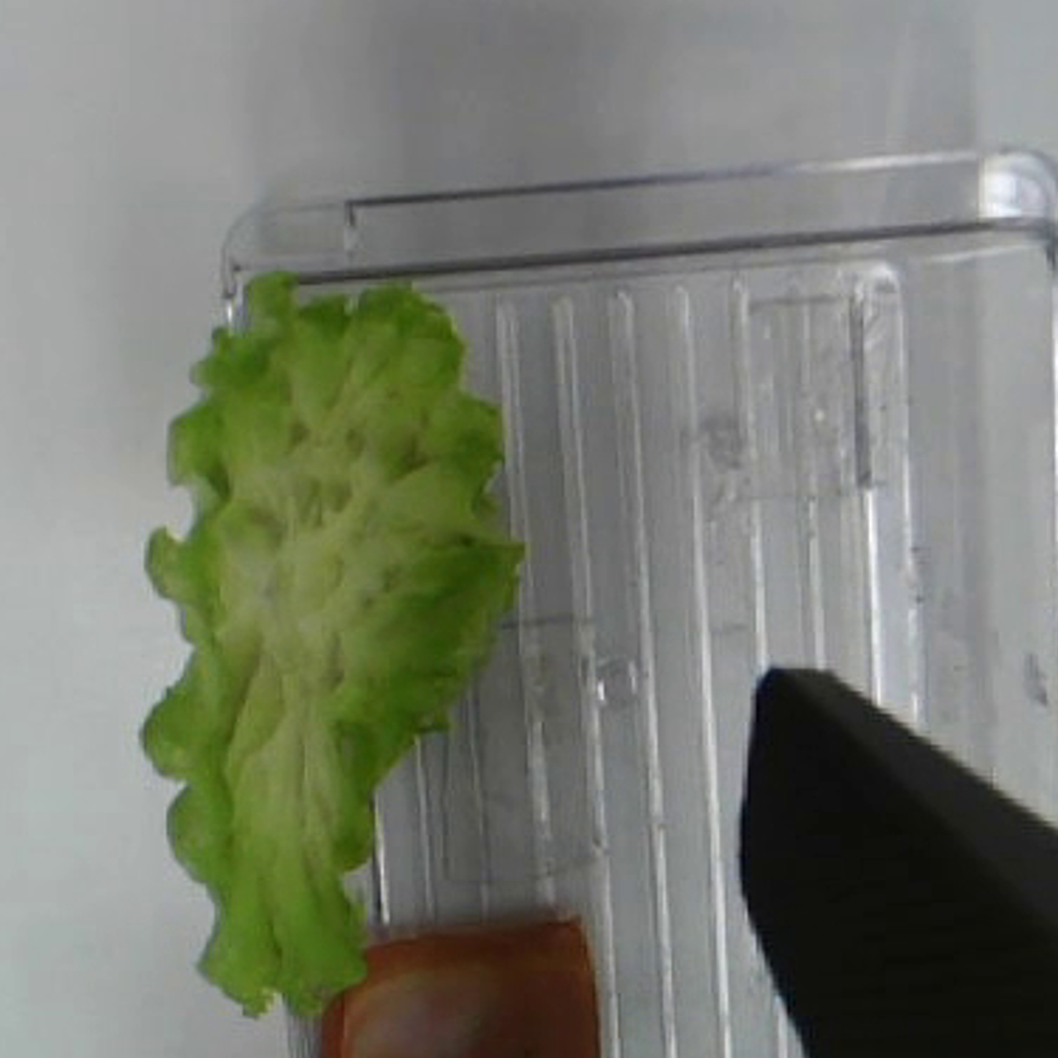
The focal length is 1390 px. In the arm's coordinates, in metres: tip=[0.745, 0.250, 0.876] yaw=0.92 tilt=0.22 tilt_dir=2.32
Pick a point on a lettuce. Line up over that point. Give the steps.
Lettuce: at (339, 574)
Where the gripper would land: (303, 523)
Error right in the picture ~ 0.007 m
Error up in the picture ~ -0.014 m
Picture right, in the arm's axes = (cos(yaw), sin(yaw)) = (cos(0.92), sin(0.92)) = (0.606, 0.796)
Picture up, in the arm's axes = (-sin(yaw), cos(yaw)) = (-0.796, 0.606)
Move = error right * picture right + error up * picture up = 0.007 * (0.606, 0.796) + (-0.014) * (-0.796, 0.606) = (0.015, -0.003) m
Goal = tip + move = (0.745, 0.250) + (0.015, -0.003) = (0.760, 0.247) m
Distance to move = sqrt(0.015**2 + (-0.003)**2) = 0.015 m
Lined up before the move (within 0.02 m)? 0.015 < 0.02, so yes
